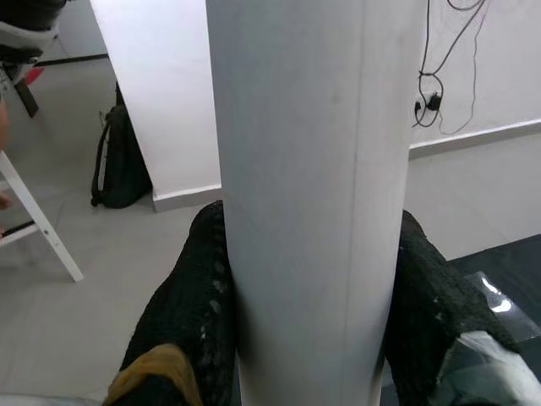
[request] Need depth of the surface at <357, 338> from the camera.
[reply] 6.5 cm
[request] Tell me the distance from the camera to the leg at <313, 194>.
[reply] 5.5 cm
[request] Camera-to-surface at <236, 116> range?
[reply] 5.7 cm
[request] Estimate, in the real 3D scene, the distance from the surface at <357, 338> to the leg at <313, 194>.
[reply] 3.1 cm
[request] Which one is farther, camera-wise: the surface at <42, 229> or the surface at <445, 280>?
[reply] The surface at <42, 229>
[request] Where along the depth axis is the surface at <384, 356>, counting from the camera?
[reply] 7.4 cm
[request] Camera distance of the surface at <371, 149>?
[reply] 5.5 cm
